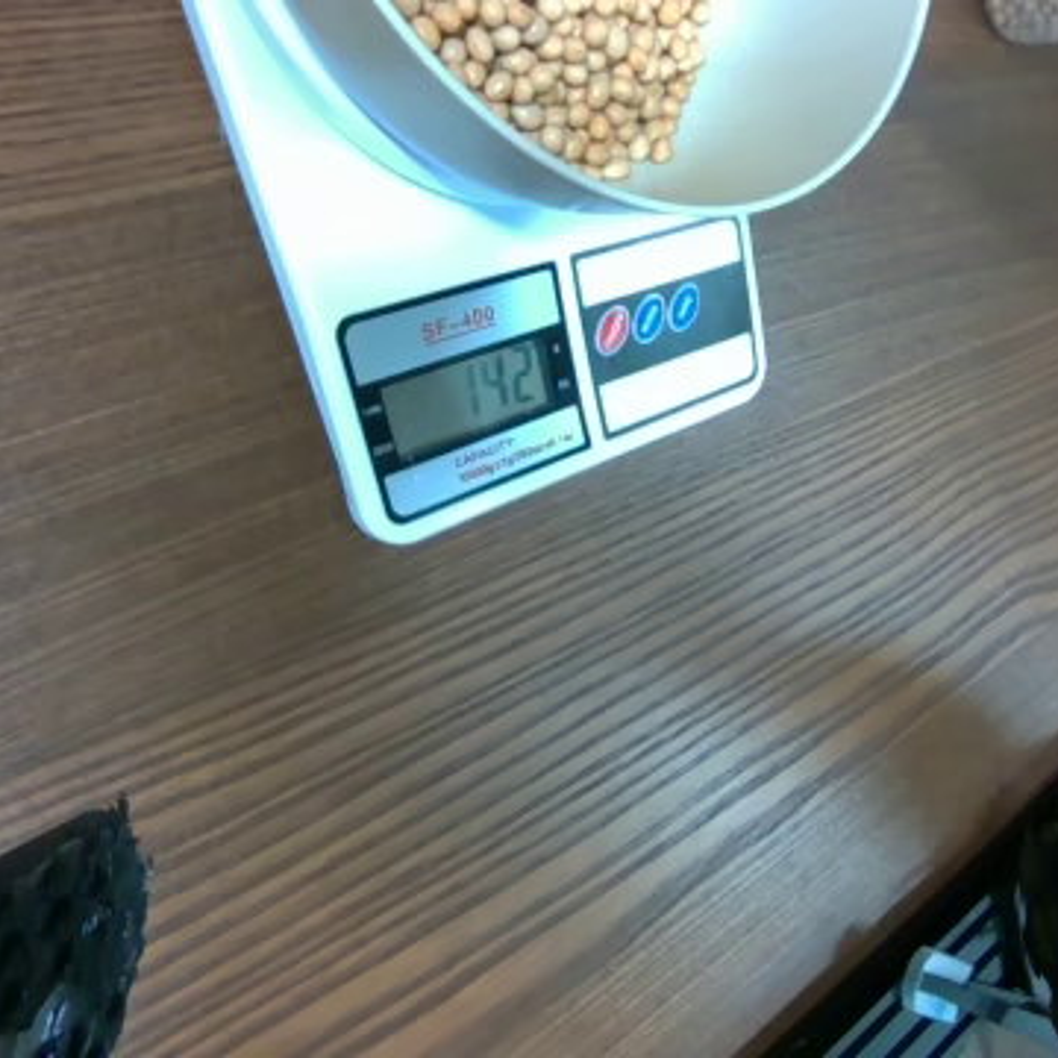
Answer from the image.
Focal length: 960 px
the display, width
0.8 inches.
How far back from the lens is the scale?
10.5 inches.
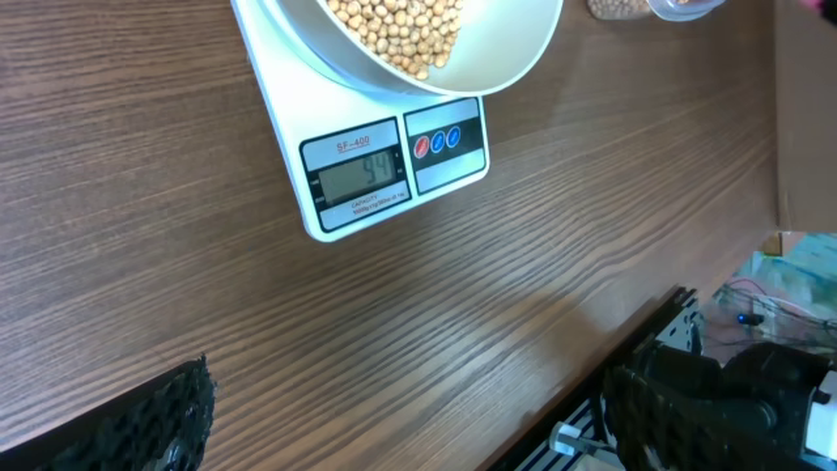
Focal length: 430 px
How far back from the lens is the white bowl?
9.5 inches.
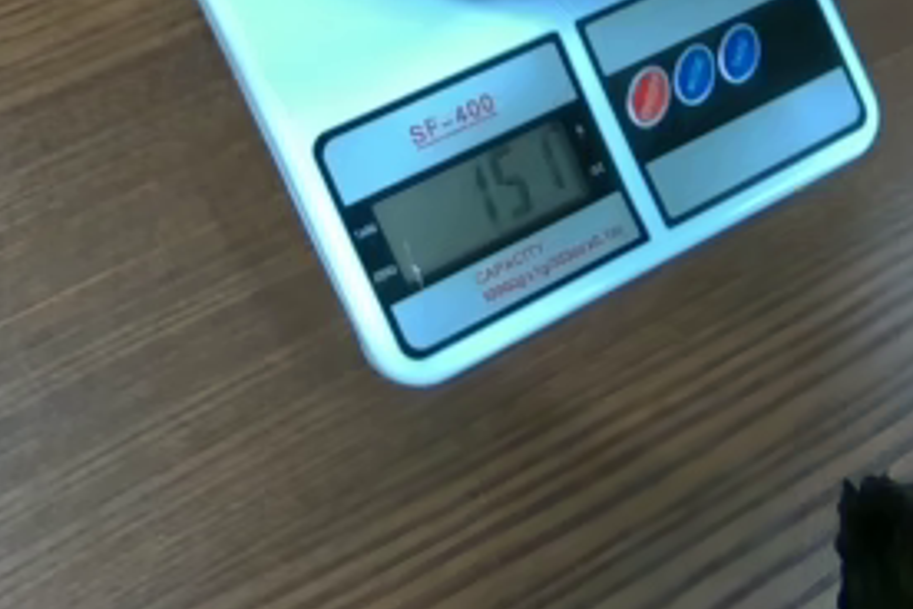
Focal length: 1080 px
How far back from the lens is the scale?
10.0 inches.
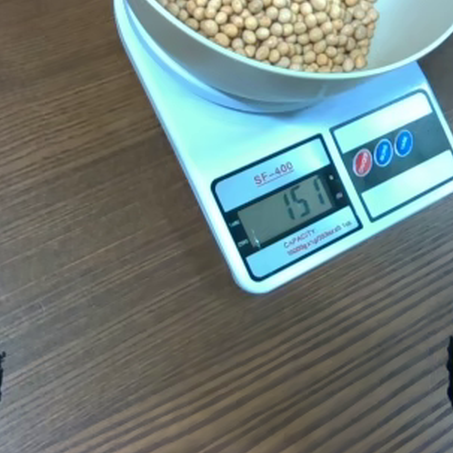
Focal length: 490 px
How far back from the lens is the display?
9.9 inches.
